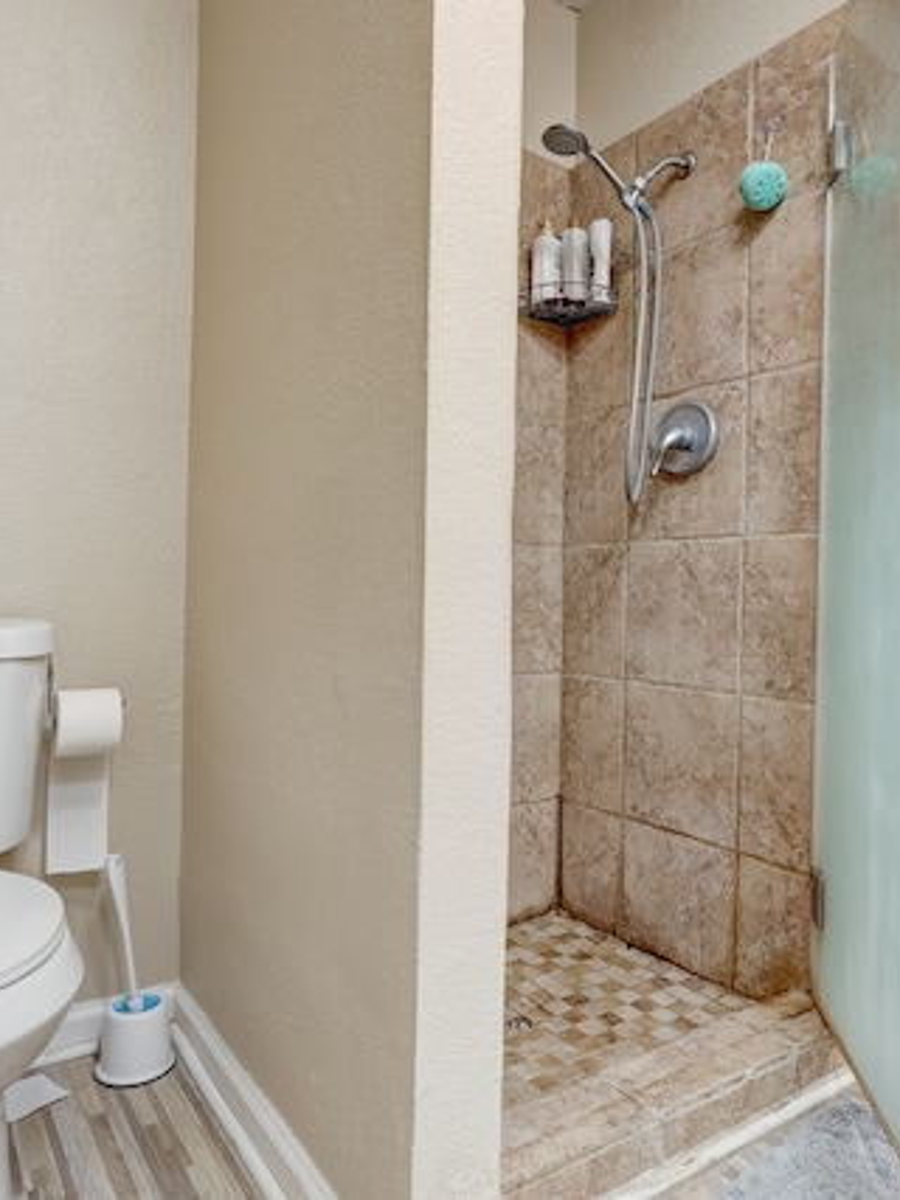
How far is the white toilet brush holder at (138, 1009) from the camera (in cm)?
136.1
